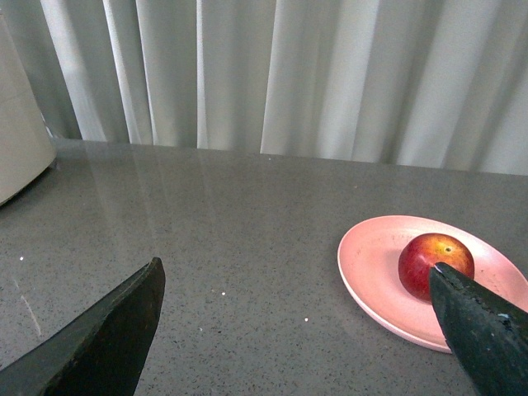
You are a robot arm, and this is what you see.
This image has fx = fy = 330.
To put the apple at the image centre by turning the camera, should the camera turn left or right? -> right
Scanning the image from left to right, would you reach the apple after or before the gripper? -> after
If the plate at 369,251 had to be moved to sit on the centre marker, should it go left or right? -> left
